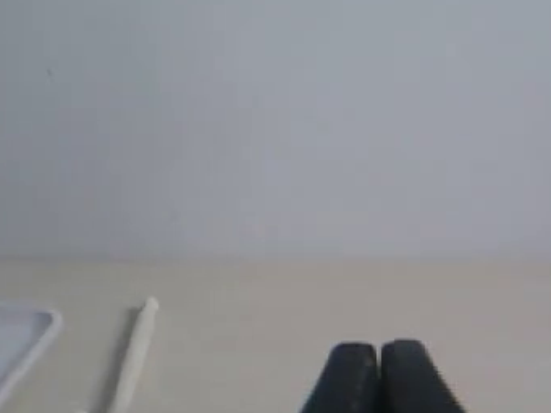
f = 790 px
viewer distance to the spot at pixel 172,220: 28.2in
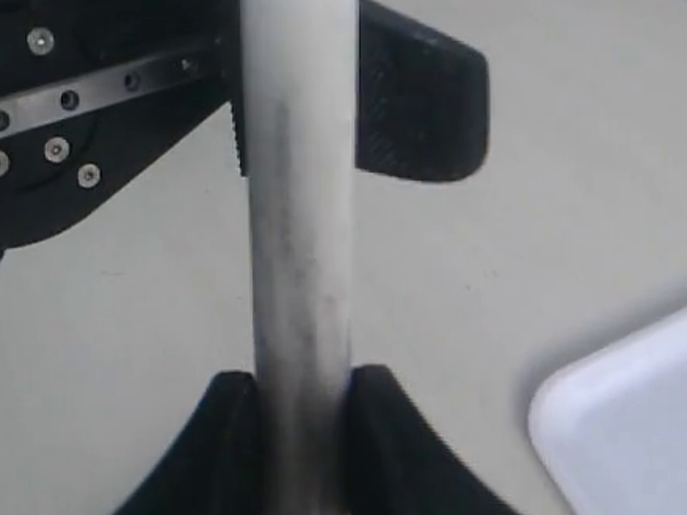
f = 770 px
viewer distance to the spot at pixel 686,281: 14.9in
